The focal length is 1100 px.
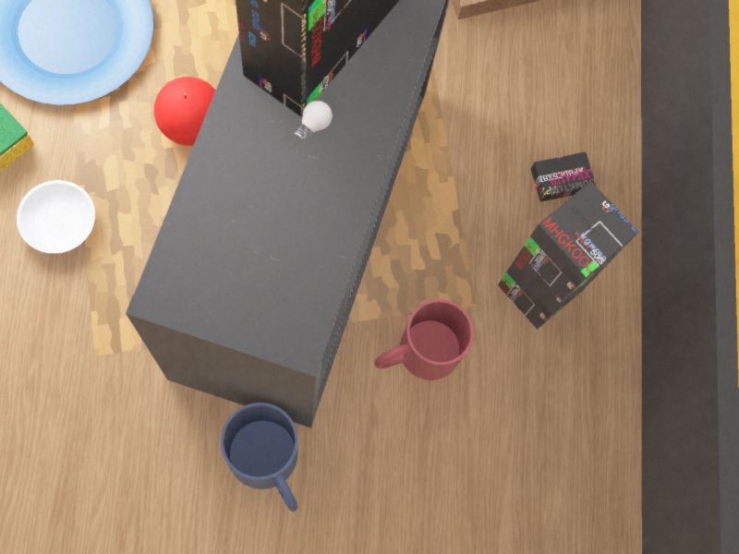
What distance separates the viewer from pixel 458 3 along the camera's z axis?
135.0cm

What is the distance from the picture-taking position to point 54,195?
1.272 metres

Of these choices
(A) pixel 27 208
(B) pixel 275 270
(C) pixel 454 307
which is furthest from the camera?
(A) pixel 27 208

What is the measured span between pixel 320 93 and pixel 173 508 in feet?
1.612

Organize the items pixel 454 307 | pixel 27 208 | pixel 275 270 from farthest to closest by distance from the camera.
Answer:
pixel 27 208, pixel 454 307, pixel 275 270

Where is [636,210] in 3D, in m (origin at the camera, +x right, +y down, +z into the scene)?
(0.320, -0.079, 1.320)

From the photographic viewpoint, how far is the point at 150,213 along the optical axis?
4.201ft

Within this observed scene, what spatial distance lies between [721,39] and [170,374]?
67.2 cm

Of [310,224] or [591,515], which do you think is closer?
[310,224]

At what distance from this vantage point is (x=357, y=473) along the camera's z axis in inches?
47.84

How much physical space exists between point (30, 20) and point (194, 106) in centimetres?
26.0

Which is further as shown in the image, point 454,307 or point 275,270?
point 454,307

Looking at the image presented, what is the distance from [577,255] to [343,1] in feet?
1.147

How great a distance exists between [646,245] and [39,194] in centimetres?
70.5

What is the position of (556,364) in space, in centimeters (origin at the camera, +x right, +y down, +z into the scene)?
(21.4, 10.0, 126.3)

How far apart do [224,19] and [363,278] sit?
36.9 cm

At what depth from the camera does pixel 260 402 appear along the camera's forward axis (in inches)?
45.77

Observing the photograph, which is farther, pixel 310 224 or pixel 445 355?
pixel 445 355

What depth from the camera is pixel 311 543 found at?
3.910 ft

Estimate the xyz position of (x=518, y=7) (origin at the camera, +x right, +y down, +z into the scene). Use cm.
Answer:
(18.7, -33.8, 138.4)

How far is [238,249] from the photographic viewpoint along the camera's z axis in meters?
0.950

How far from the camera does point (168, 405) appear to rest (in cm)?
122.2

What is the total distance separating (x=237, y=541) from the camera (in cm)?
118.7
